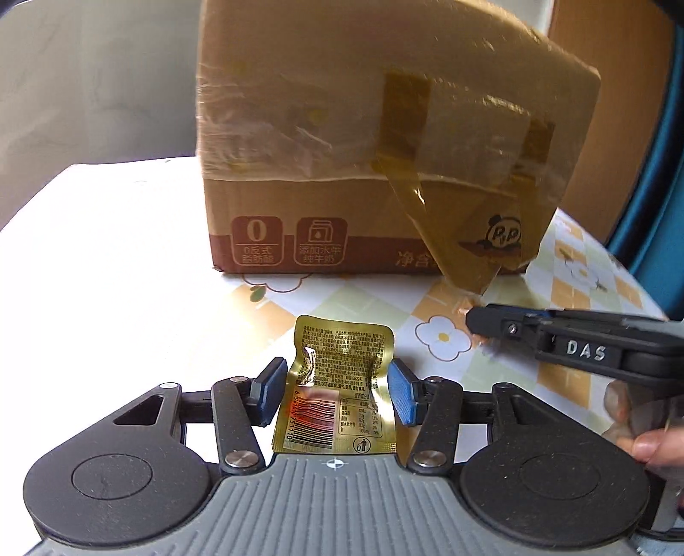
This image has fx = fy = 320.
Could you work out the distance between the spot at pixel <218, 303> and the spot at pixel <268, 230>? Report lengths in inches. Number only. -> 2.4
What distance separates the spot at pixel <522, 323> from the camera? Report lengths in inches. Number only. -> 6.4
Which is at less depth: the spot at pixel <418, 54> or the spot at pixel <283, 471>? -> spot at pixel <283, 471>
Check: the spot at pixel <218, 303> nearer than 10 inches to camera? Return a boolean. -> True
For this image, determine the depth of the spot at pixel <108, 336>. Report lengths in inches. Number only. -> 6.7
From the spot at pixel <418, 54>, how far is the spot at pixel <108, 336>? Report lengths in inches. Number only. -> 10.2
